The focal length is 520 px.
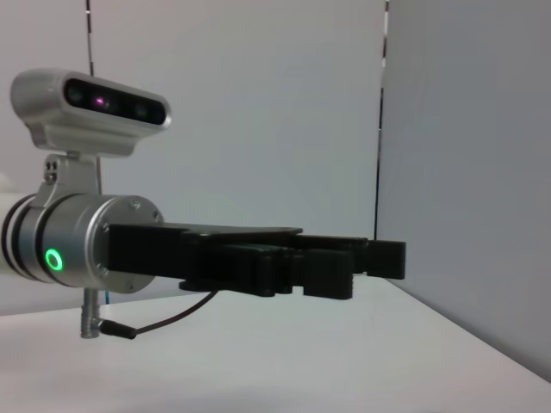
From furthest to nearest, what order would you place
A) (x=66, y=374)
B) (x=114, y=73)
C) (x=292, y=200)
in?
(x=292, y=200), (x=114, y=73), (x=66, y=374)

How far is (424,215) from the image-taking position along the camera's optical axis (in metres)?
0.696

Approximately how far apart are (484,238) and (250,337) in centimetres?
28.8

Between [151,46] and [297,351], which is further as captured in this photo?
[151,46]

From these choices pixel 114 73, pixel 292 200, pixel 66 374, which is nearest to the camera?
pixel 66 374

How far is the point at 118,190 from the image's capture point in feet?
2.254

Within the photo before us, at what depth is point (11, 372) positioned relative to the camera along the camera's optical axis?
1.666 feet

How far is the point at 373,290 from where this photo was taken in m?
0.733

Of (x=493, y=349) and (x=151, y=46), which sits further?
(x=151, y=46)

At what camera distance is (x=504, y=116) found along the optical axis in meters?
0.553

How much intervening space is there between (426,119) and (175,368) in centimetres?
43.1

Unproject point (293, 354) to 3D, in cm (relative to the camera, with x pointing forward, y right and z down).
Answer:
(54.9, 1.2, 15.4)

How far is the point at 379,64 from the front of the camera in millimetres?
759

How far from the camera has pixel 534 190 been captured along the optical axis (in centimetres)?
52.5

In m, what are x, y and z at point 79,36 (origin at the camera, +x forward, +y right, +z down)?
(0.633, -0.242, -0.206)

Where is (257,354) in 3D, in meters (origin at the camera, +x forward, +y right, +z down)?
(0.548, -0.025, 0.154)

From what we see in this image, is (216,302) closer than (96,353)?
No

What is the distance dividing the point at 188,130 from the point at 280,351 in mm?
317

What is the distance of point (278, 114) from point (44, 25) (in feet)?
1.007

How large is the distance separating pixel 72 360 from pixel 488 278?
1.501ft

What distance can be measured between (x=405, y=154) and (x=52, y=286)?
50.4cm

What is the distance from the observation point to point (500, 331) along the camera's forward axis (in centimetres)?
58.7

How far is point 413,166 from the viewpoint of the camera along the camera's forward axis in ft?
2.335
